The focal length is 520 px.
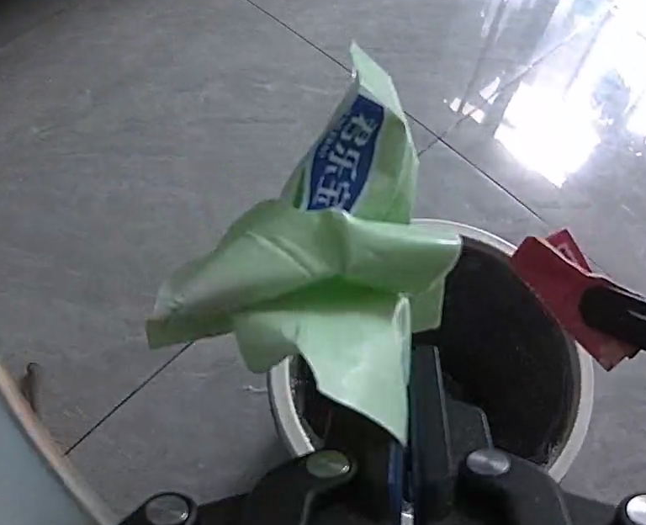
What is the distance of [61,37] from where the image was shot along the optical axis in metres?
0.879

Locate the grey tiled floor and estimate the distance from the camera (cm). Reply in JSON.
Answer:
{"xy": [246, 80], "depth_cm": 85.0}

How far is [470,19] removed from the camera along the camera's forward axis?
100.4 cm

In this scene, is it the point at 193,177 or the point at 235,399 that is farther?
the point at 193,177

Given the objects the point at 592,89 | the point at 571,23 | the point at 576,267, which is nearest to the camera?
the point at 576,267

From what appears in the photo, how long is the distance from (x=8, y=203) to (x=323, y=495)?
2.647 feet

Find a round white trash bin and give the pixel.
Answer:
[569, 347]

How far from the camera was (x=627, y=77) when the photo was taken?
3.227 feet

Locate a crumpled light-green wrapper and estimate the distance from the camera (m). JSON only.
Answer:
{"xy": [322, 273], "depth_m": 0.106}

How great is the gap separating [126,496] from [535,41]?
1130mm

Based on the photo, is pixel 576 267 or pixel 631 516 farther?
pixel 576 267

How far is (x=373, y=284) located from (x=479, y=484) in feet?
0.159

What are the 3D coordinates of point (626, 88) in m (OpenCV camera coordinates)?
(0.668, -0.386, 0.961)

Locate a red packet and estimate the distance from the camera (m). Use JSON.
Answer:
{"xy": [553, 273], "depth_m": 0.201}

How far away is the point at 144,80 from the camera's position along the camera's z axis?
83.6 centimetres

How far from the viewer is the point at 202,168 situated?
2.486 ft

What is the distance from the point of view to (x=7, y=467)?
135mm

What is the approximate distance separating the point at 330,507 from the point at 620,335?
14.9 centimetres

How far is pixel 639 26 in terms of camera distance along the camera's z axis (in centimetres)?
110.8

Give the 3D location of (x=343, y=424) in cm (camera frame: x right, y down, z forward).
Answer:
(0.3, 3.1, 9.5)

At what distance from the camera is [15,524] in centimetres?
12.7
